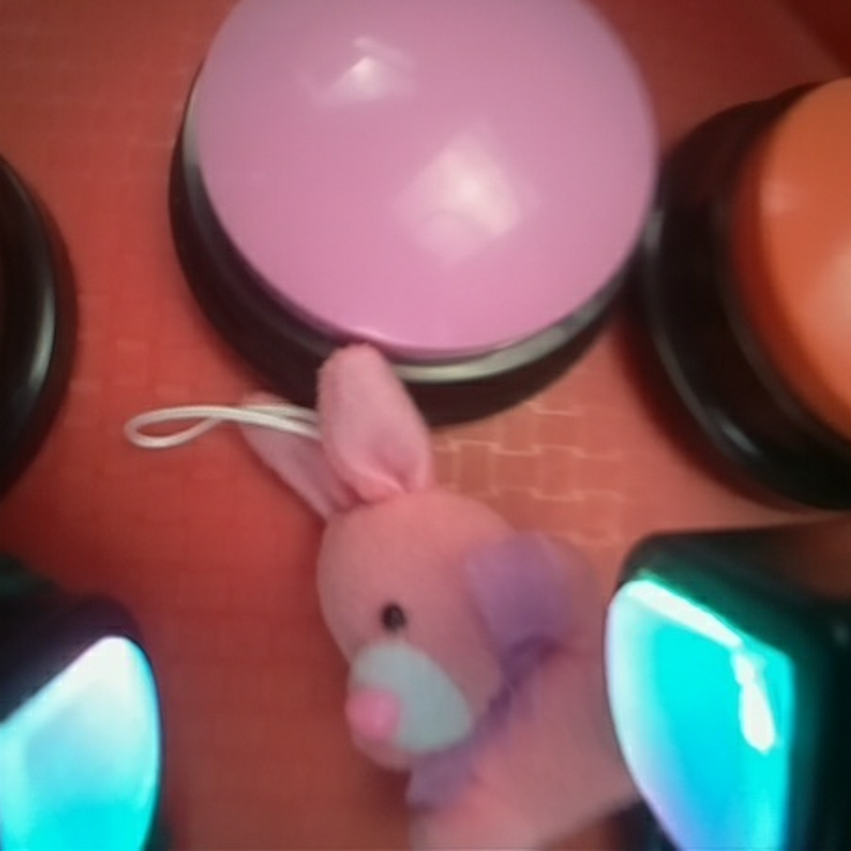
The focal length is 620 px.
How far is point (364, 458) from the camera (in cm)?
8.9
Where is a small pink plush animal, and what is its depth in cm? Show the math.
Location: (465, 621)
Opposite edges: (334, 636), (573, 551)
Size in the image = √((573 − 334)² + (636 − 551)²) = 254 px
Physical size ≈ 3.7 cm
Distance from the camera = focal length × physical size ÷ size in the image = 620 × 3.7 ÷ 254 = 9.0 cm
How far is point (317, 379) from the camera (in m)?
0.096
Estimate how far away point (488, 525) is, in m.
0.089
